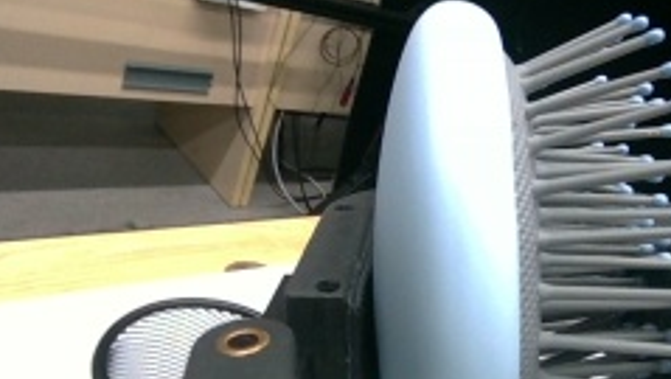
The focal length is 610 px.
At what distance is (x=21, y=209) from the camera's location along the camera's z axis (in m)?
1.594

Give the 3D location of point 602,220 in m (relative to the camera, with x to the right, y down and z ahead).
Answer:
(0.039, 0.005, 0.085)

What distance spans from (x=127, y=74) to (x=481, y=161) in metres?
1.544

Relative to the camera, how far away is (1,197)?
1.618 meters

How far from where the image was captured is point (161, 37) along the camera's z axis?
150.2 cm

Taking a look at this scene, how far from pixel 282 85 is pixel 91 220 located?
1.959ft

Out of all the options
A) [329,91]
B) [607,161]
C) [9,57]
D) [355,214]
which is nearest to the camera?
[607,161]

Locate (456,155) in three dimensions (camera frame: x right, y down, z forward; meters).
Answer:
(0.015, -0.004, 0.074)

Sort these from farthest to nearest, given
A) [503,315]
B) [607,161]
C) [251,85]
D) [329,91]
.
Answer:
[329,91] → [251,85] → [607,161] → [503,315]

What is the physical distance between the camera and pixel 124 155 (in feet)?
6.484

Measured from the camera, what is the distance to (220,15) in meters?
1.537

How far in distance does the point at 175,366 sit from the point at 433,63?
0.245 metres

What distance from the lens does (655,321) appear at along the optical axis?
8.0 cm

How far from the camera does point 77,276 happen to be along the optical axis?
0.477 metres

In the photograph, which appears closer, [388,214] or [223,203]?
[388,214]

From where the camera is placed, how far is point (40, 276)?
18.42 inches

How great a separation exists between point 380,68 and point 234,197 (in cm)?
61.1

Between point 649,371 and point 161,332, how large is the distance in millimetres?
248

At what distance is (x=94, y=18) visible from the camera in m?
1.404

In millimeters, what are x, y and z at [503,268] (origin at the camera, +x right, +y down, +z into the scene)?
(20, 9, 69)

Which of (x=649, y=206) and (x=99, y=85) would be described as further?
(x=99, y=85)

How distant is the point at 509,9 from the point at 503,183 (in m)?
1.545

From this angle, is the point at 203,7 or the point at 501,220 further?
the point at 203,7
